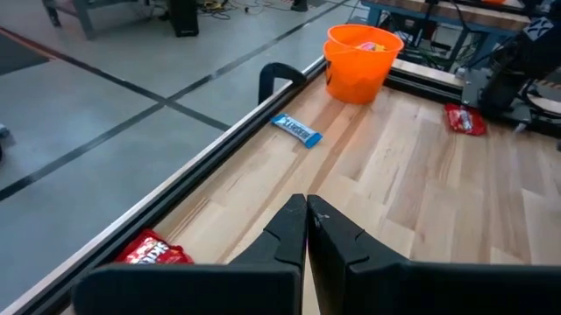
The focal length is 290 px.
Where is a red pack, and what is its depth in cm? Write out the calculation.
Pixel: (465, 119)
Endpoints: (446, 116), (485, 125)
Size in the image = √((485 - 446)² + (125 - 116)²) = 40 px
Real size ≈ 7.5 cm
Distance = focal length × real size / size in the image = 290 × 7.5 / 40 = 54.4 cm
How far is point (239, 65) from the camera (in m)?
2.69
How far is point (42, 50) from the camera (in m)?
2.57
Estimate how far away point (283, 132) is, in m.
0.49
